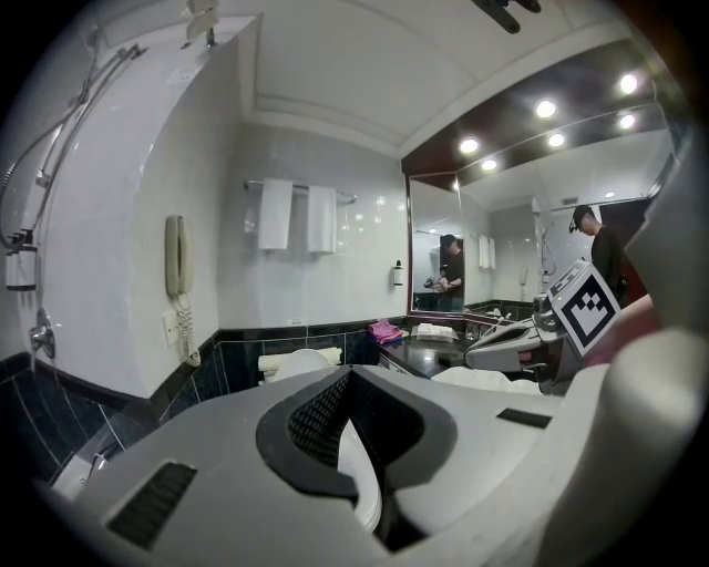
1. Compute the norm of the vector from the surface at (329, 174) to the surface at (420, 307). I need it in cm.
106.8
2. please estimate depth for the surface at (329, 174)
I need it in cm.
91.0
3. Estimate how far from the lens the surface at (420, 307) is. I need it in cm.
113.8
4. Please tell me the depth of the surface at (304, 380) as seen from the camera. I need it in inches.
3.3
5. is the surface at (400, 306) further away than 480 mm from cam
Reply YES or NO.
YES
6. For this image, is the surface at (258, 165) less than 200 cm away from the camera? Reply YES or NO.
YES
